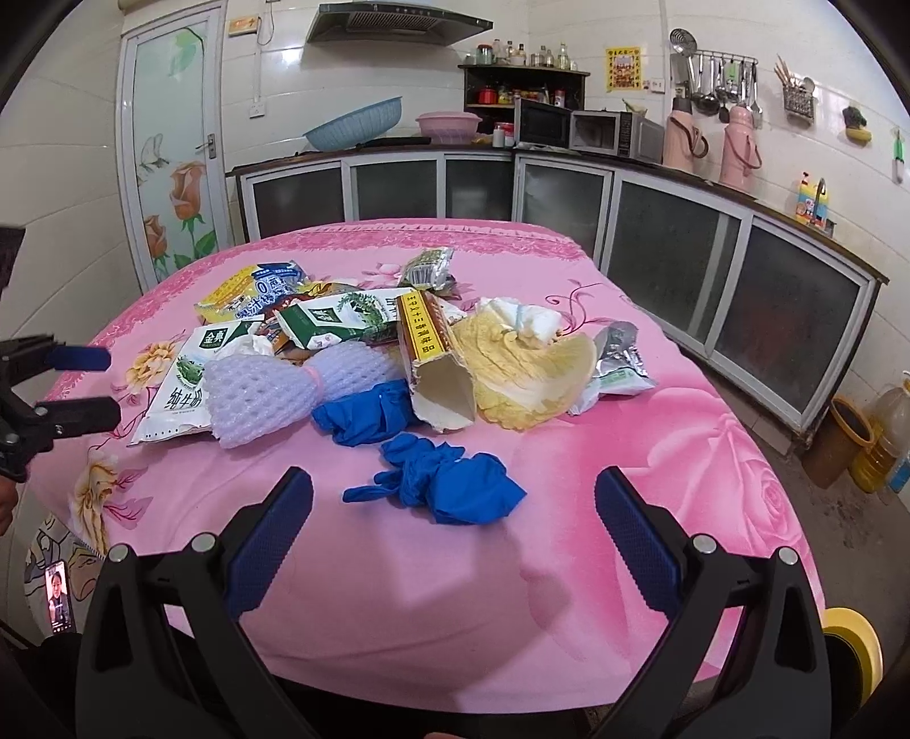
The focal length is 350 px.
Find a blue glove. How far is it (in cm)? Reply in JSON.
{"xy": [371, 416], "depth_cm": 20.9}
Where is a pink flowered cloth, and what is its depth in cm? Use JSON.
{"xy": [526, 611], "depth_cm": 13.0}
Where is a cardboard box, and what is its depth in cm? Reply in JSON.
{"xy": [441, 383], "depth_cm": 20.2}
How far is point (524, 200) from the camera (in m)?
1.720
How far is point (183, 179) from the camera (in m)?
1.318
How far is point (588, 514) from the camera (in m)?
0.172
